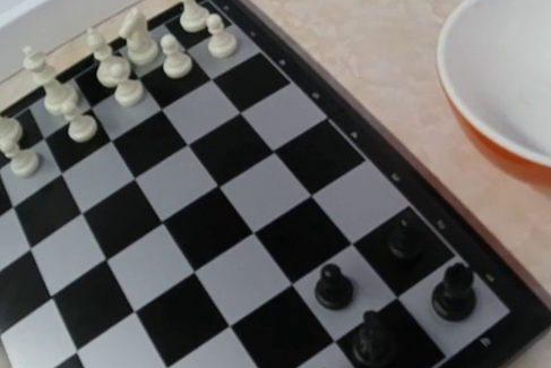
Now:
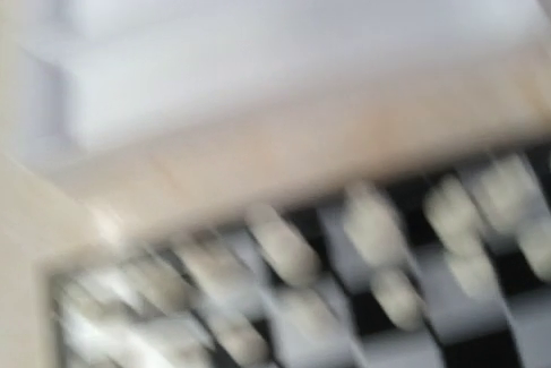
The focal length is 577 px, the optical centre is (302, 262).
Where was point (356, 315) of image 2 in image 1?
[57, 151]
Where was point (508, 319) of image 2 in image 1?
[165, 114]
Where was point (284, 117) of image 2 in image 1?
[10, 80]
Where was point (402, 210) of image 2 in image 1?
[80, 84]
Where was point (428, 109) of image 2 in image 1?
[103, 37]
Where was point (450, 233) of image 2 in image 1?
[110, 78]
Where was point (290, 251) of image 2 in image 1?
[7, 133]
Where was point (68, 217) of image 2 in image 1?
out of view
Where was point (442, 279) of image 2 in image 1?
[112, 108]
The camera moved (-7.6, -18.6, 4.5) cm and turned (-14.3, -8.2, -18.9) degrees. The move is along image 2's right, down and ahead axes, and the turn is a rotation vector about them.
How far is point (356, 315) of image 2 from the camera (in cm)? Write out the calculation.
In image 1: (57, 151)
Lens distortion: too large to triangulate
Estimated depth ≈ 23.7 cm
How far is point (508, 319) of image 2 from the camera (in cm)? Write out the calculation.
In image 1: (165, 114)
Lens distortion: too large to triangulate
Estimated depth ≈ 22.5 cm
